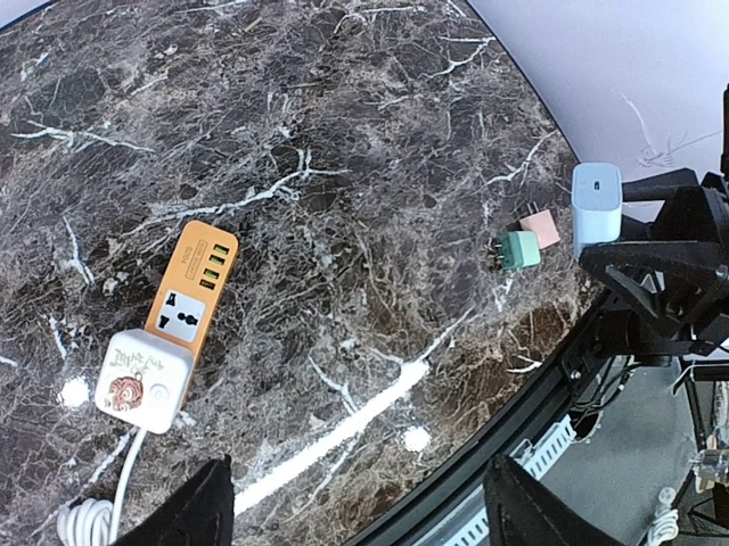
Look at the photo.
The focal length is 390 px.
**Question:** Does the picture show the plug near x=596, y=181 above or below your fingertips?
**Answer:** above

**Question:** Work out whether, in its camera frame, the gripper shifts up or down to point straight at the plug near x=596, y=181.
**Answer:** up

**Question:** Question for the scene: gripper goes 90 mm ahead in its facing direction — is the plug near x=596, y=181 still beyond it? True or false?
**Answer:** true

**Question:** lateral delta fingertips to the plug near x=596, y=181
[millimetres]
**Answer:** right: 127

